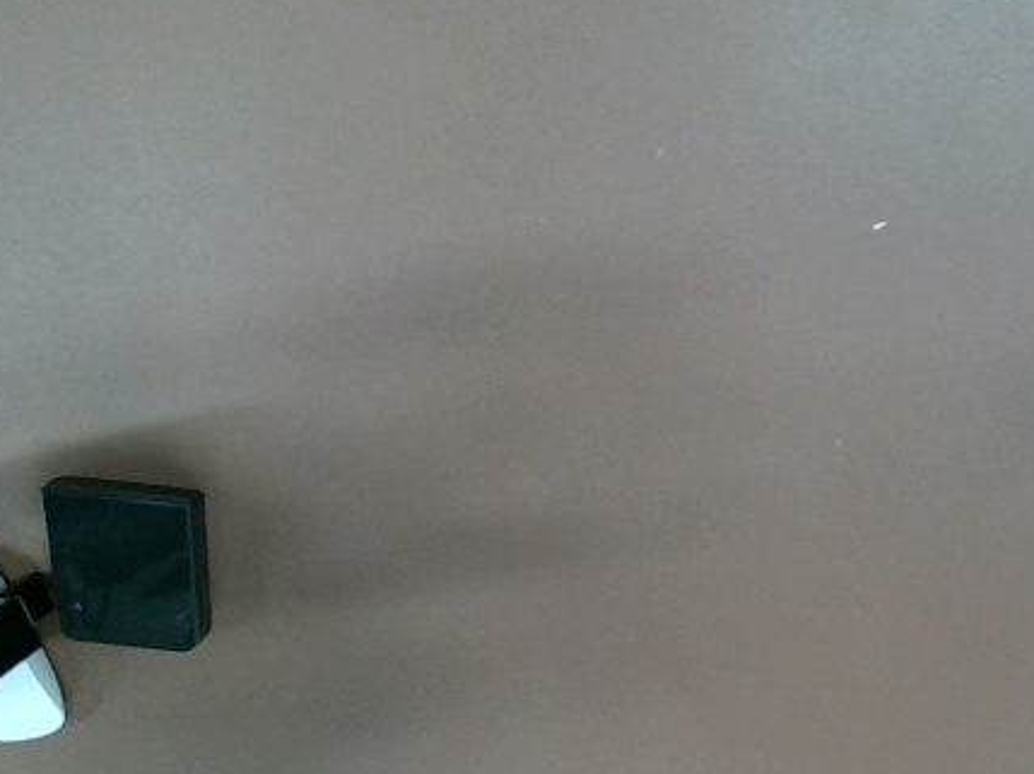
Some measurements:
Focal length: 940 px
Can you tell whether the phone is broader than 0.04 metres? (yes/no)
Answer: yes
